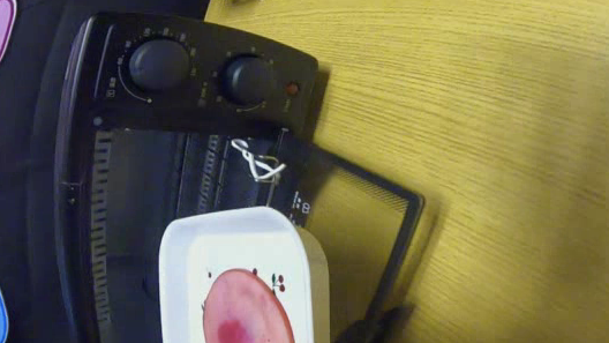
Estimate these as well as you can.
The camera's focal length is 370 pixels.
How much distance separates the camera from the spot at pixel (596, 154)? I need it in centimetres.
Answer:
Around 15.0 cm
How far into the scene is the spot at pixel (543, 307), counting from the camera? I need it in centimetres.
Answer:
Around 15.8 cm
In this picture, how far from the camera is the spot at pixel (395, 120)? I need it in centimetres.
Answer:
Around 25.2 cm
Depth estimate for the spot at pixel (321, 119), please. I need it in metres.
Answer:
Around 0.300 m
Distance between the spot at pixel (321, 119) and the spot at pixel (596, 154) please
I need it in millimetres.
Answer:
Around 208 mm
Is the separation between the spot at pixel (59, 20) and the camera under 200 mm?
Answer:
Nope
